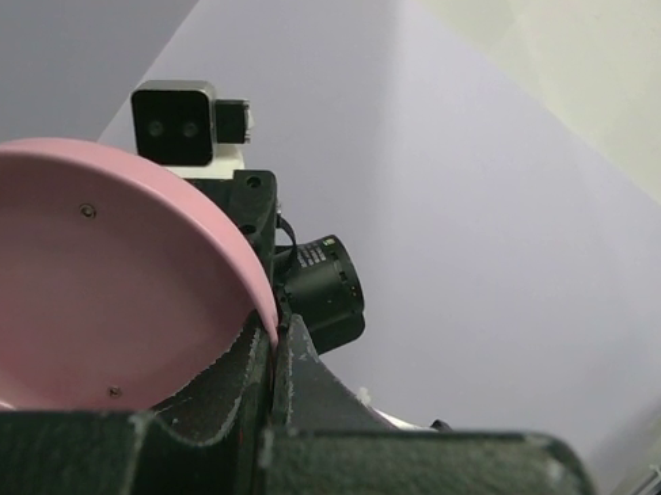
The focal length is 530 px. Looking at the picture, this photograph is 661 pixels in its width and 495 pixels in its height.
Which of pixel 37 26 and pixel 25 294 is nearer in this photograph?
pixel 25 294

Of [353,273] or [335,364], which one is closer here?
[353,273]

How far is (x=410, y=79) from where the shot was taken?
83.6 cm

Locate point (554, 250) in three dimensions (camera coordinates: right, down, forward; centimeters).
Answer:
(34.5, 0.5, 83.8)

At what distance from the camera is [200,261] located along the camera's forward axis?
14.2cm

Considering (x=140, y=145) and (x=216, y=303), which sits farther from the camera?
(x=140, y=145)

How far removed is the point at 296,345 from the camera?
113 millimetres

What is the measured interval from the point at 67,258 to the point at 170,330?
3.6cm

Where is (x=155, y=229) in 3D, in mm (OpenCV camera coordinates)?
(-47, -5, 140)

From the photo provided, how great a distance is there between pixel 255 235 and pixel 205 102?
92 mm

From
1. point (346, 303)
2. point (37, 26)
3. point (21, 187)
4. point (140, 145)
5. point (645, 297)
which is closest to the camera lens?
point (21, 187)

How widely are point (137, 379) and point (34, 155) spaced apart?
78 millimetres

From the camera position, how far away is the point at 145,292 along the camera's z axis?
15.2 cm

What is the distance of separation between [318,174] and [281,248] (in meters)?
0.522

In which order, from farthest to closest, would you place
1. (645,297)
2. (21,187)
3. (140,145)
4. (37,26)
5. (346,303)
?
1. (645,297)
2. (37,26)
3. (346,303)
4. (140,145)
5. (21,187)

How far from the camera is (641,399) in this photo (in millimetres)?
846

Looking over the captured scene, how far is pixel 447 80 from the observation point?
0.834m

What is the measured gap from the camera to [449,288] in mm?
846

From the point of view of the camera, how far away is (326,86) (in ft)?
2.767

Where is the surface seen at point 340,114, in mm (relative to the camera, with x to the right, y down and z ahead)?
(14, -209, 844)

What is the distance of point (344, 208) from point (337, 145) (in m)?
0.099

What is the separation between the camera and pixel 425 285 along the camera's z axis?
2.781 ft

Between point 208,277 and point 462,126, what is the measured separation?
0.755 meters
